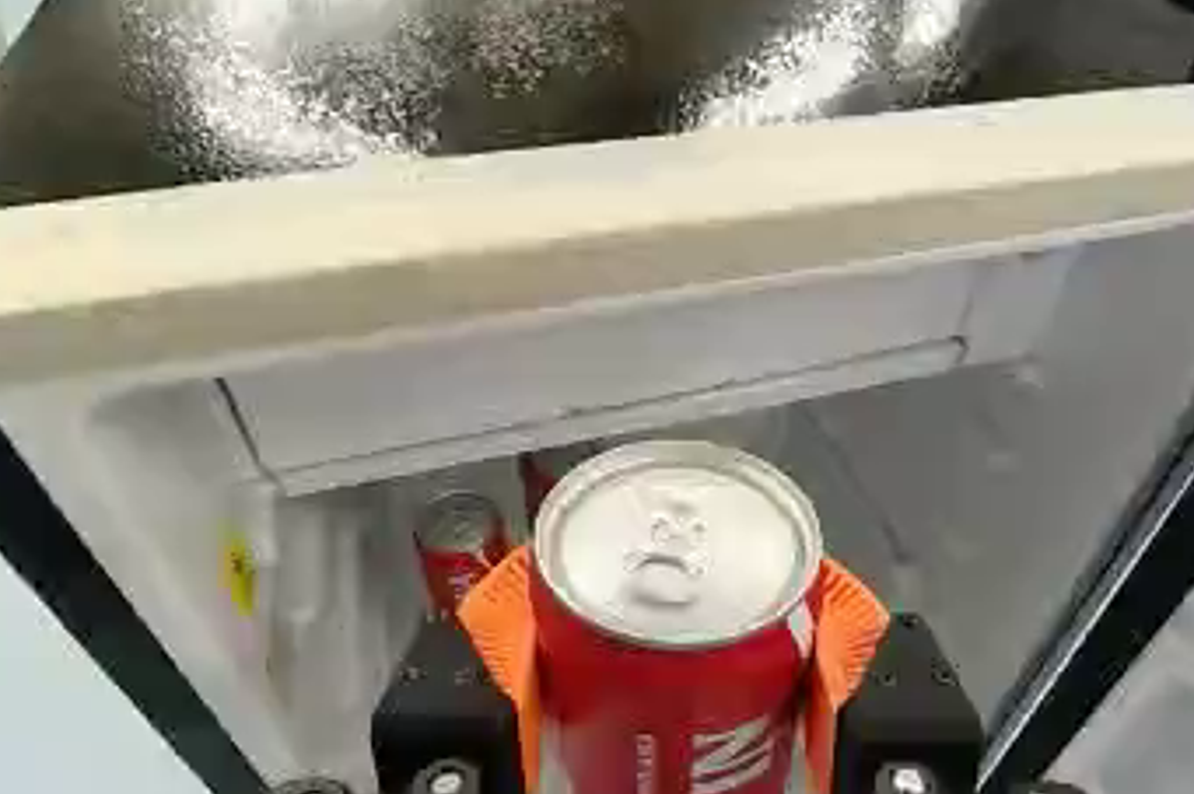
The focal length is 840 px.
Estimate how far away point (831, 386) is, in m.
0.42
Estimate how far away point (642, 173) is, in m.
0.24
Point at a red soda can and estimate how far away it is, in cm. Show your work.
Position in the image: (460, 529)
Opposite edges: (424, 577), (489, 504)
Apparent size = √((489 - 424)² + (577 - 504)²) = 98 px
Real size ≈ 6.1 cm
Distance = focal length · real size / apparent size = 840 · 6.1 / 98 = 52.3 cm
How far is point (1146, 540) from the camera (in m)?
0.42
